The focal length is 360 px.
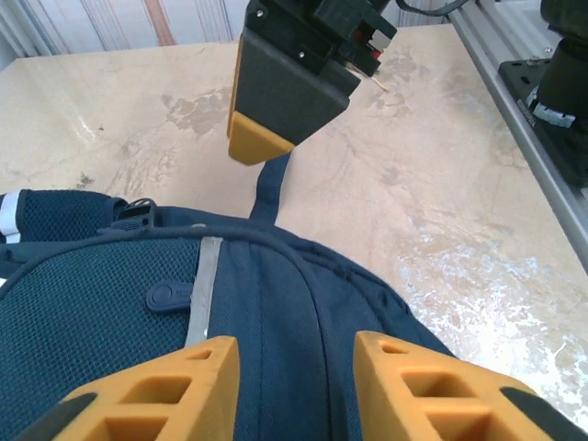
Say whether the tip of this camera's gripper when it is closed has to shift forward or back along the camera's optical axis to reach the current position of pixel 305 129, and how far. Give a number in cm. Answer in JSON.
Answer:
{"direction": "forward", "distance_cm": 7.1}

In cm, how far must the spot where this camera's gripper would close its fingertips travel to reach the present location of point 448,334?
16.6

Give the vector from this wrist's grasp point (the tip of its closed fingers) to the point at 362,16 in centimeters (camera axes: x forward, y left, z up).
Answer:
(4.0, -2.5, 11.0)

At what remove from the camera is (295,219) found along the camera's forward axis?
0.298 metres

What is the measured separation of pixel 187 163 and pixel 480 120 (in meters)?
0.296

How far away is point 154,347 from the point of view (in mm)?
118

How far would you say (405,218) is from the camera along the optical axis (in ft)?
0.942

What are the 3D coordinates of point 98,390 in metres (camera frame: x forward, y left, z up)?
(0.066, 0.036, -0.031)

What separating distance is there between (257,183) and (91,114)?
0.273 metres

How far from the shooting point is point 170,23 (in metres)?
0.600

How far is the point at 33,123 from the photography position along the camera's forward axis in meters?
0.451

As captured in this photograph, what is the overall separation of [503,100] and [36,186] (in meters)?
0.485

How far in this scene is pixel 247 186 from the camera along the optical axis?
1.090 feet

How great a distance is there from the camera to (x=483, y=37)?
470mm

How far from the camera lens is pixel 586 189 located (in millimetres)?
283

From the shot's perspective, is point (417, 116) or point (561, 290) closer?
point (561, 290)

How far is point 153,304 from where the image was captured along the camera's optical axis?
12.5 centimetres

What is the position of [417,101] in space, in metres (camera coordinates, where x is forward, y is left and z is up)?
(0.390, -0.138, 0.129)

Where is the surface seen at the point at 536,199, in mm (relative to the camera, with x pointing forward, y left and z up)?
(285, -196, 16)

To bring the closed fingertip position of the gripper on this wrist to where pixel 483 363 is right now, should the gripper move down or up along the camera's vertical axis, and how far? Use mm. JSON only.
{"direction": "down", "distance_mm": 50}

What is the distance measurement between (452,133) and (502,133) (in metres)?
0.045

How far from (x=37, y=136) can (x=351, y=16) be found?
44.3cm

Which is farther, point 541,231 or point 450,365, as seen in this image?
point 541,231

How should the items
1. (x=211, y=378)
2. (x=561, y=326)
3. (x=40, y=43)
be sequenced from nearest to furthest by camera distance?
(x=211, y=378), (x=561, y=326), (x=40, y=43)

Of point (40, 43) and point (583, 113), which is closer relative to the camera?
point (583, 113)

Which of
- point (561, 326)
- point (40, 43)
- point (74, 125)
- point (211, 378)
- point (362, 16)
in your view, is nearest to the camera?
point (211, 378)

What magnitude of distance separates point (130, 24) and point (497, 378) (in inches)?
28.30
